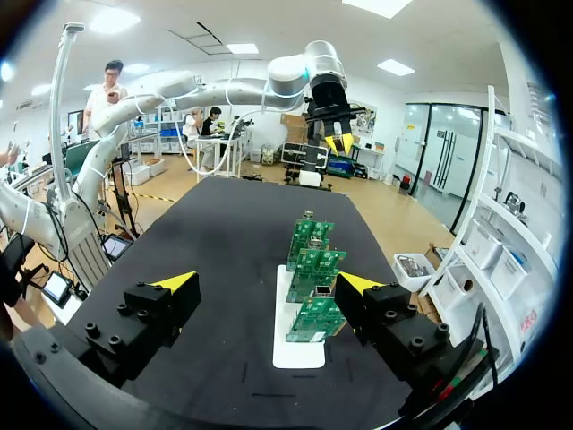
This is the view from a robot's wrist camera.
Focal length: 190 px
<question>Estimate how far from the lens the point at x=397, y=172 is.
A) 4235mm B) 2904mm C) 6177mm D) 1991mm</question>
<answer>A</answer>
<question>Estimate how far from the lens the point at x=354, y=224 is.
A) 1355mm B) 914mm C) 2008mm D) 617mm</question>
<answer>D</answer>
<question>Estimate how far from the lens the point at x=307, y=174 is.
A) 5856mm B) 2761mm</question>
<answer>B</answer>
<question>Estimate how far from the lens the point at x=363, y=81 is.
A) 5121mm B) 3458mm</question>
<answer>B</answer>
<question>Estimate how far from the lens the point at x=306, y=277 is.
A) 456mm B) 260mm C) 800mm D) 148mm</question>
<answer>B</answer>
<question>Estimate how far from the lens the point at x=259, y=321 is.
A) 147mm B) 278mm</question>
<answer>B</answer>
